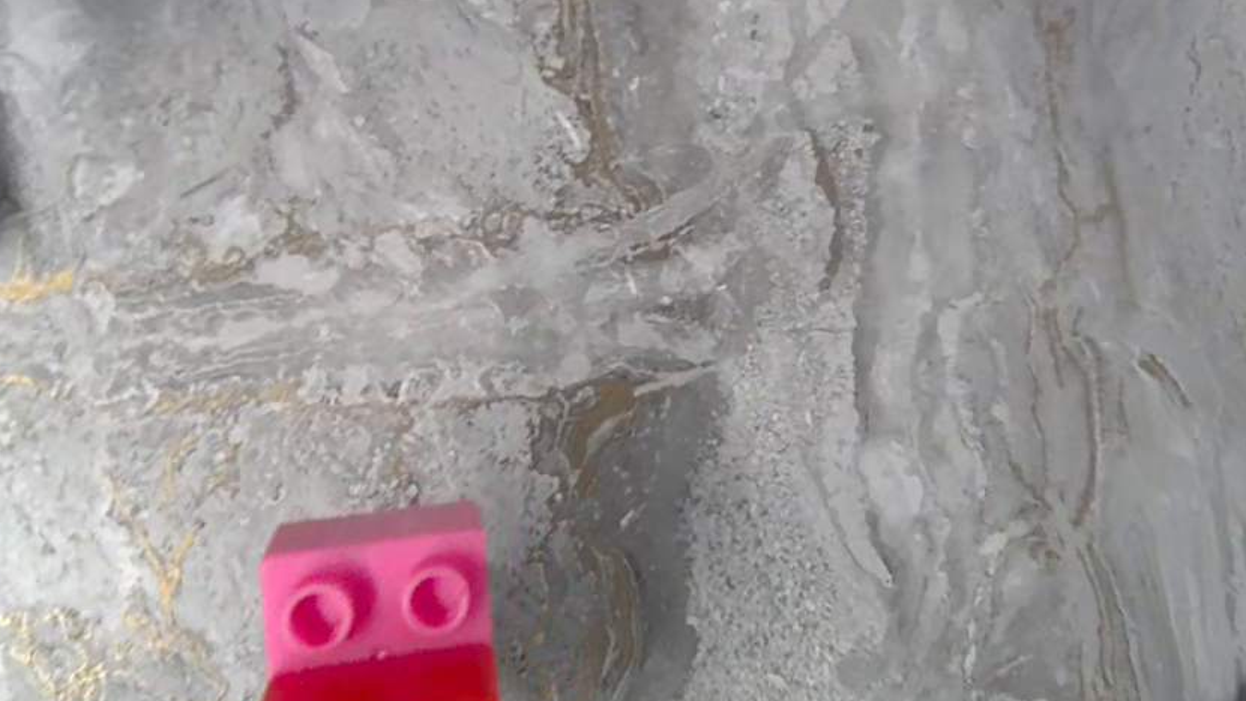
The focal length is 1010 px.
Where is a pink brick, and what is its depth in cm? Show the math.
Position in the image: (370, 584)
Edge pixels: (263, 602), (486, 575)
Size in the image = √((486 - 263)² + (602 - 575)²) = 225 px
Real size ≈ 3.1 cm
Depth = focal length × real size / size in the image = 1010 × 3.1 / 225 = 13.9 cm
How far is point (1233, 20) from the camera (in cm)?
30.7
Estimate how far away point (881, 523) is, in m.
0.277
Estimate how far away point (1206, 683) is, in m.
0.313
